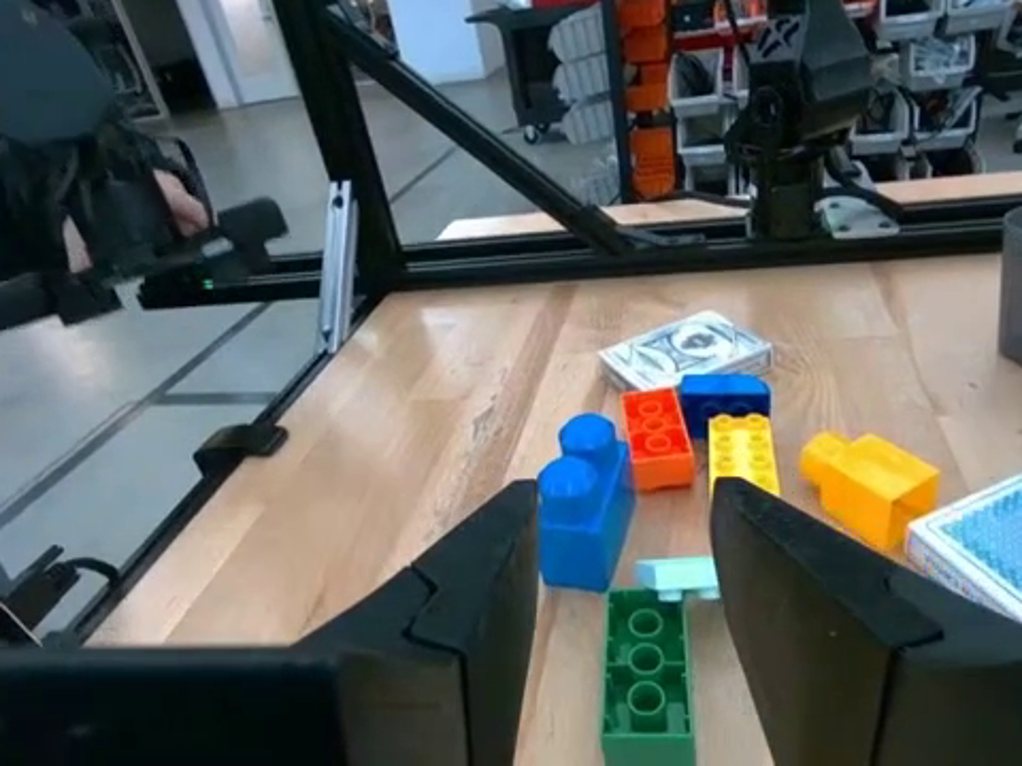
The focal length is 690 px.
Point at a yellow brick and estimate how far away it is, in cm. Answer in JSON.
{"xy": [739, 435], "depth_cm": 35.7}
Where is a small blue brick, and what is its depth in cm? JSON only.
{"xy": [716, 394], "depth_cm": 37.4}
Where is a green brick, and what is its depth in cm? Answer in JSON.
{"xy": [646, 703], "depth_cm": 24.7}
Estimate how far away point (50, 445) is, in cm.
216.7
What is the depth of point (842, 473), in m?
0.311
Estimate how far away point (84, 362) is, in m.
2.678
